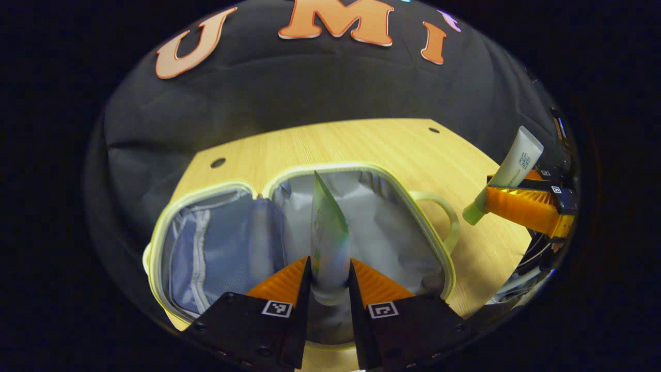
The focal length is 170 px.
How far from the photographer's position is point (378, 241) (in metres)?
0.238

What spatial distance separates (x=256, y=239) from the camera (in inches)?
7.06

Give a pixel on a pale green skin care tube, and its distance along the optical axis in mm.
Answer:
[328,232], 103 mm

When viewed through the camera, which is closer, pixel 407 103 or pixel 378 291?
pixel 378 291

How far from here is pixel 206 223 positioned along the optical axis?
23.5cm

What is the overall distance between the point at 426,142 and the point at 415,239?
440mm

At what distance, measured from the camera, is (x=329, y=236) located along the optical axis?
0.334 ft

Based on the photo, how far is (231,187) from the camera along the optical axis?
0.264 metres

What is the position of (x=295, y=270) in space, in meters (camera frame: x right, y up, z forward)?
(-0.027, -0.073, 0.115)

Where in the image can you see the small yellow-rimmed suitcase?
(449, 268)

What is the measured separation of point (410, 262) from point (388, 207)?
11.3 centimetres

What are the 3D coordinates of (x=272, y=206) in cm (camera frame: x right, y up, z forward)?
(-8.4, -2.9, 23.5)

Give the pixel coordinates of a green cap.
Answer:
(473, 214)

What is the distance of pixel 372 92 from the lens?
49.9 centimetres

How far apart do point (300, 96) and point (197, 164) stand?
0.445m

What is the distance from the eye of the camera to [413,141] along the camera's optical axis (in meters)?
0.487

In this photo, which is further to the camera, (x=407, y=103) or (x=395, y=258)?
(x=407, y=103)

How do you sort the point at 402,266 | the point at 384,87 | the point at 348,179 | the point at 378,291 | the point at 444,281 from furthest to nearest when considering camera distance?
the point at 384,87
the point at 348,179
the point at 402,266
the point at 444,281
the point at 378,291

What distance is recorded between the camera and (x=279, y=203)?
0.270 metres

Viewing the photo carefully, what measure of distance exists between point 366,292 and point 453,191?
36.9cm
